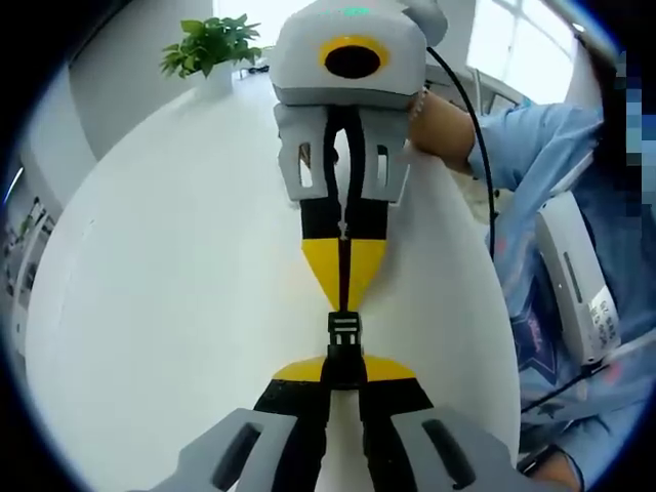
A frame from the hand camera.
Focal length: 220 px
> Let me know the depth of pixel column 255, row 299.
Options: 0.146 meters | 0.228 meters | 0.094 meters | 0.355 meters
0.146 meters
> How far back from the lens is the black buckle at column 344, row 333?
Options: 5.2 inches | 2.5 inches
5.2 inches
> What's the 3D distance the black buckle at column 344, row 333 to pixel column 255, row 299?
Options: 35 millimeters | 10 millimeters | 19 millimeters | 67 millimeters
67 millimeters
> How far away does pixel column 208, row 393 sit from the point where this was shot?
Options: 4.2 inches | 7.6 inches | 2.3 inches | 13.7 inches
4.2 inches
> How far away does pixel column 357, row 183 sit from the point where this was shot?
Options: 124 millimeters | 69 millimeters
124 millimeters
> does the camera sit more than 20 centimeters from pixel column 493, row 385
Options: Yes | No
No
